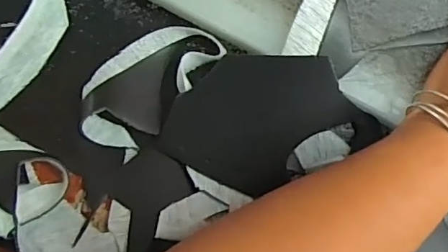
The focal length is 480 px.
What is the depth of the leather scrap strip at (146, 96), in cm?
35.6
